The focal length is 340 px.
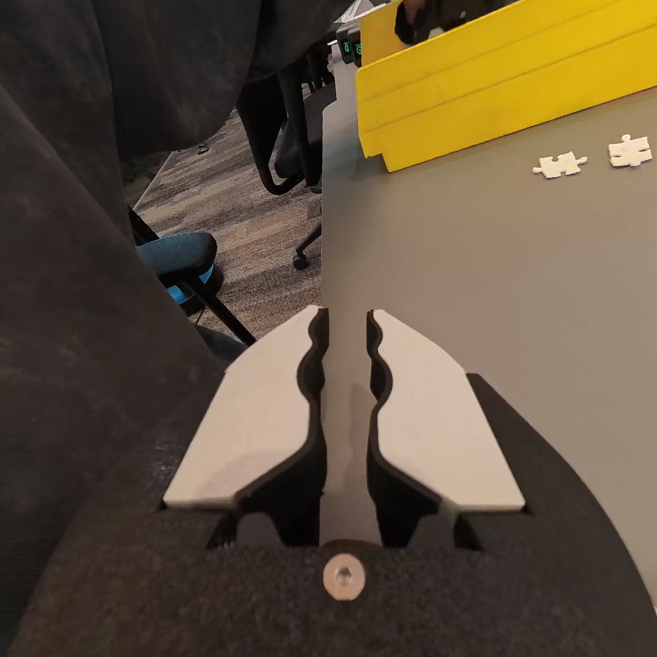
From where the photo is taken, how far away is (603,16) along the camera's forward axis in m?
0.259

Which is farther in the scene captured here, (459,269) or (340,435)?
(459,269)

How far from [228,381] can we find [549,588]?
0.077 meters

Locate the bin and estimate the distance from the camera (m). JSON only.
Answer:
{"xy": [514, 79], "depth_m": 0.299}

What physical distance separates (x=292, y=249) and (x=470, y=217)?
1439mm

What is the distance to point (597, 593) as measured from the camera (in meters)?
0.047

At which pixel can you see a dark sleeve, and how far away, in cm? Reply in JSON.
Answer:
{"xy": [52, 242], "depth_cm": 18.1}

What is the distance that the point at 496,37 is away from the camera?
27.5 cm

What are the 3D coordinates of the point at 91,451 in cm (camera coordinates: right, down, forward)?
(-11.2, 5.9, 16.6)

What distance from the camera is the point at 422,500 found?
0.063 meters

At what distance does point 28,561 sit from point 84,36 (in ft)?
0.889

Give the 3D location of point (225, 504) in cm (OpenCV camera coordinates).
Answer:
(-1.9, 3.2, 6.2)

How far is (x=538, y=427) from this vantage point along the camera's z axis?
165 mm

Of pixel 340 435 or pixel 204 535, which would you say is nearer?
pixel 204 535

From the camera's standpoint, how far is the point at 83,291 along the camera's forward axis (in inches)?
7.58

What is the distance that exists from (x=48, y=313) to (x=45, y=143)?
90 millimetres

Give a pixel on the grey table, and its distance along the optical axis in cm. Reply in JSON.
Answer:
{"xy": [514, 330], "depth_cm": 20.4}

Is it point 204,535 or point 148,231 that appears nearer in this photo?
point 204,535

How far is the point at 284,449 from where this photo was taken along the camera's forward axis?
7.2cm

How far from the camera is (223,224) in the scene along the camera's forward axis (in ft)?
7.075
